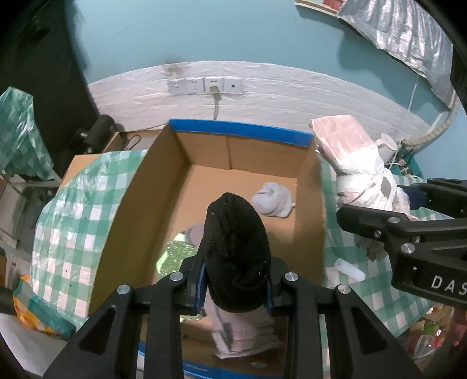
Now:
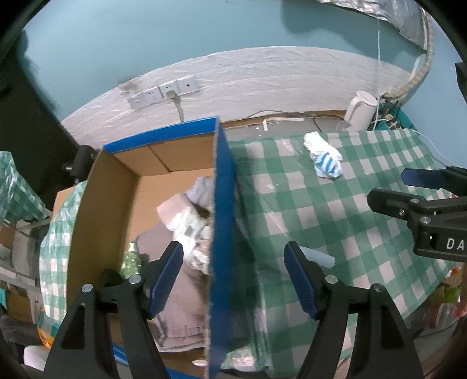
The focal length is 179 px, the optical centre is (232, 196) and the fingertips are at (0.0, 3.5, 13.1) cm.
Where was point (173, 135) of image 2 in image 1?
[259, 135]
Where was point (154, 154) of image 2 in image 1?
[227, 146]
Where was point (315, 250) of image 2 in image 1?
[351, 265]
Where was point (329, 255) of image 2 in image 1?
[361, 271]
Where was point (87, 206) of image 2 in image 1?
[140, 181]
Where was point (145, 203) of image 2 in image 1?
[196, 194]
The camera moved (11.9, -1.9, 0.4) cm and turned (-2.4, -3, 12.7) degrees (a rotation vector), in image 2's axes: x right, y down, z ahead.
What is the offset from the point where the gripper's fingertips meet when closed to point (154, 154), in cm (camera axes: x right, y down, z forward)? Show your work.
Same point in image 1: (227, 146)
Lens distortion: too large to triangulate
Estimated depth: about 27.8 cm
Right of the camera: about -13.2 cm
Down from the camera: about -7.0 cm
Offset = (right, down, depth) - fingertips = (-13.2, -7.0, 27.8) - (0.0, 3.5, 13.1) = (-13.2, -10.5, 14.7) cm
Between the fingers? no
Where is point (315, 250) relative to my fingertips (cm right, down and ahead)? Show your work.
Same point in image 1: (351, 265)
Lens distortion: too large to triangulate
Estimated depth: about 22.9 cm
Right of the camera: about 11.9 cm
Down from the camera: about 7.9 cm
Offset = (right, down, depth) - fingertips = (11.9, 7.9, 22.9) - (0.0, 3.5, 13.1) = (11.9, 4.4, 9.8) cm
Between the fingers? no
